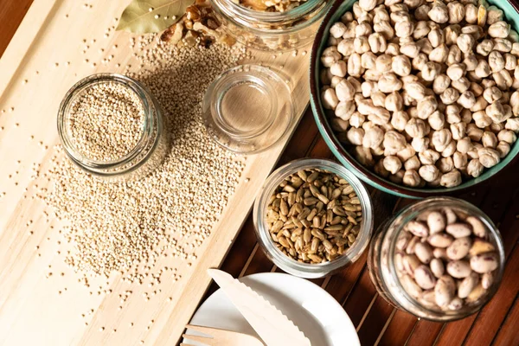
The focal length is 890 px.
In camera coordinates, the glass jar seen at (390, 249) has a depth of 0.469 m.
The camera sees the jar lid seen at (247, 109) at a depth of 0.538 m.
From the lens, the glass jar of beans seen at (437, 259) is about 0.454 m away.
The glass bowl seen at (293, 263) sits 0.507 m from the camera.
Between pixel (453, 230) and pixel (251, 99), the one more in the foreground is pixel (453, 230).
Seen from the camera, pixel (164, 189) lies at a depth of 0.533 m.
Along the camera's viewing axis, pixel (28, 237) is 0.536 m out.
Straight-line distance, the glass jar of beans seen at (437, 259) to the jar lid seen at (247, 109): 0.153 m.
